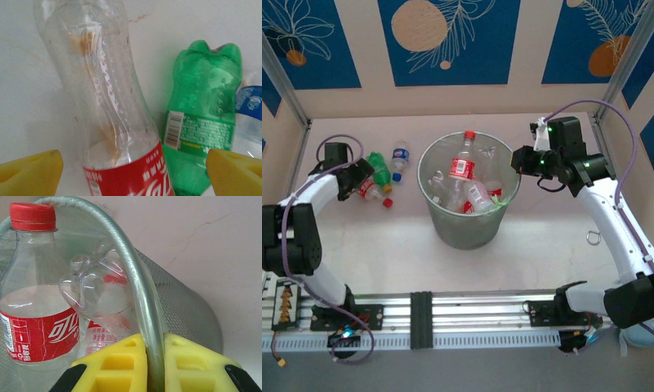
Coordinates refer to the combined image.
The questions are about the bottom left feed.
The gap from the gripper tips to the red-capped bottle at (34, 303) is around 11.1cm.
